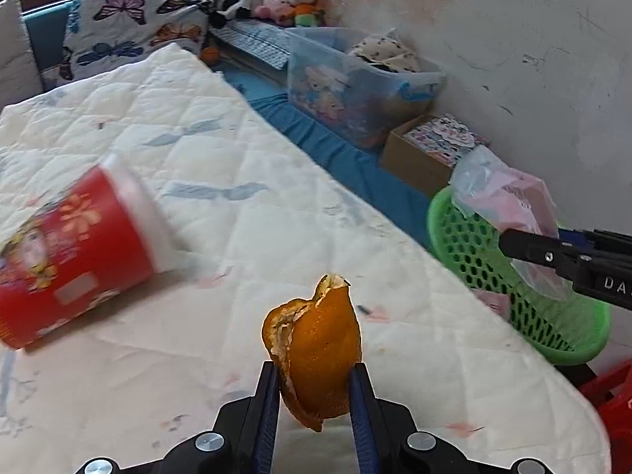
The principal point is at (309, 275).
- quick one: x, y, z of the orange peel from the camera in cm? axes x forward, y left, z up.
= (11.8, -0.2, -2.1)
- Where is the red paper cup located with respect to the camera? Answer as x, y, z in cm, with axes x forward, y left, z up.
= (16.0, 12.1, 1.2)
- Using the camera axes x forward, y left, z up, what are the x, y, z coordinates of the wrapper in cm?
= (20.5, -12.2, 5.6)
